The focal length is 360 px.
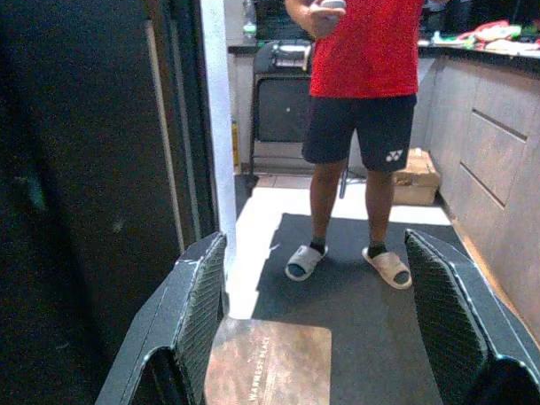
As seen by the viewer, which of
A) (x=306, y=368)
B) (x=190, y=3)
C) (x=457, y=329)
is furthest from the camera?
(x=306, y=368)

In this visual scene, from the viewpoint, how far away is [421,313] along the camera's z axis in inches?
3.89

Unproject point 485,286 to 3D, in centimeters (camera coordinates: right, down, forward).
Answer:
(4.7, 1.8, 7.9)

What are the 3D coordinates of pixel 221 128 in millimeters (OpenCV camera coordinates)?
(-145, -219, 1079)

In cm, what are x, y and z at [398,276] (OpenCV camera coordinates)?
(48.5, 27.8, 136.7)

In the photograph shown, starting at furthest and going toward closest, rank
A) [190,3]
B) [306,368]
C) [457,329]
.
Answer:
[306,368] → [190,3] → [457,329]

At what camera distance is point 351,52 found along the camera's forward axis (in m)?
1.094

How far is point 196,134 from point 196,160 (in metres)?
0.072

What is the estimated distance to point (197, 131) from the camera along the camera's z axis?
95.3 cm

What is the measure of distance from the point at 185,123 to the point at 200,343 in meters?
0.883

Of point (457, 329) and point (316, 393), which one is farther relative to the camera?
point (316, 393)

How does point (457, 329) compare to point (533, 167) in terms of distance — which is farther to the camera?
point (533, 167)

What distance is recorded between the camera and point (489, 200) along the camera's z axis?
1.392m

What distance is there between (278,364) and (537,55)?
126.4 cm

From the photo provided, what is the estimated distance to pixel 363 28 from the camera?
3.477 feet

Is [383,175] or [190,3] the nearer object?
[190,3]

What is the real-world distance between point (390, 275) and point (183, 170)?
881mm

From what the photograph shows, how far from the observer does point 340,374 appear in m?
1.036

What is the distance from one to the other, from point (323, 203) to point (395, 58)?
55.8cm

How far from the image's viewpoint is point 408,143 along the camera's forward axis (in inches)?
48.62

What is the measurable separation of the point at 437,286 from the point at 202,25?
95.3 cm

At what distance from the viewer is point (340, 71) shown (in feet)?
3.702

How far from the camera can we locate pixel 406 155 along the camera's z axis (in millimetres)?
1255
